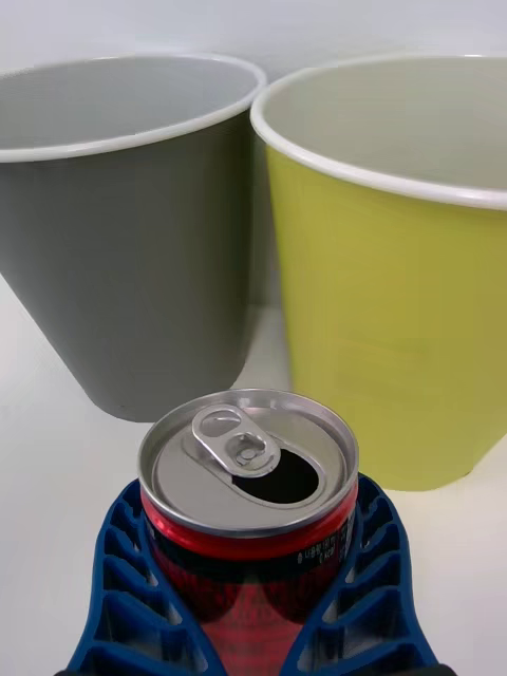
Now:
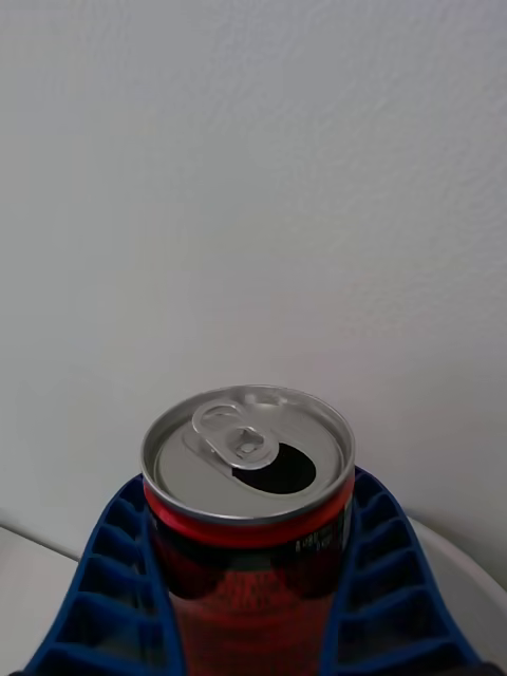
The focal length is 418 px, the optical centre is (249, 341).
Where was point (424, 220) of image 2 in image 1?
out of view
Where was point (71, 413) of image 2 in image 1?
out of view
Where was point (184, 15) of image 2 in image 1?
out of view
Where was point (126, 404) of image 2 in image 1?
out of view
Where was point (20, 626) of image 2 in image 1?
out of view
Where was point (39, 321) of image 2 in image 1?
out of view
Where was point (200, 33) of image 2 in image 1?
out of view
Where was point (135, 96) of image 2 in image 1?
out of view
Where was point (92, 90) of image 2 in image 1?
out of view
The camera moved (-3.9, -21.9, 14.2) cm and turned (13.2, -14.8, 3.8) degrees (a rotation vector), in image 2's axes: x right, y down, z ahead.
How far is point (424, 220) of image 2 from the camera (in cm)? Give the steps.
In image 1: out of view, so can't triangulate
Estimated depth ≈ 15.2 cm
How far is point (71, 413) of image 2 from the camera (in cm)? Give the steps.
In image 1: out of view, so can't triangulate
Estimated depth ≈ 31.5 cm
